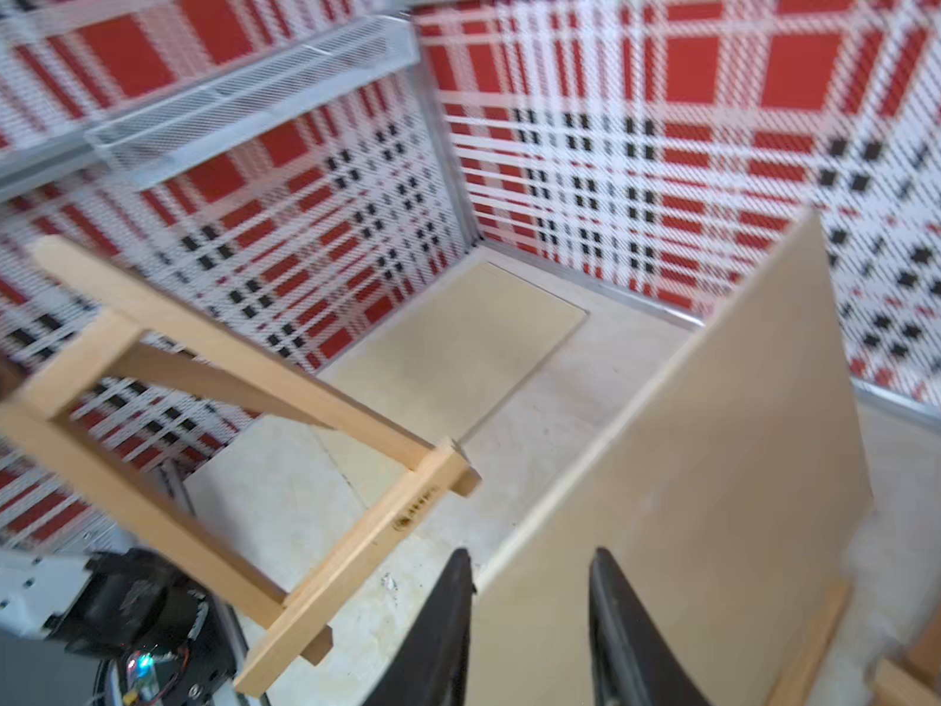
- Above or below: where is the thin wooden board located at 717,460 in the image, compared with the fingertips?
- above
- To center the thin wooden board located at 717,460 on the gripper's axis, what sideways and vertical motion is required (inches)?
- right by 4.9 inches / down by 3.4 inches
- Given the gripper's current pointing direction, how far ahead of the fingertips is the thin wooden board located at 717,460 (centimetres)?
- 13.6 centimetres
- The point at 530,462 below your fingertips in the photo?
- no
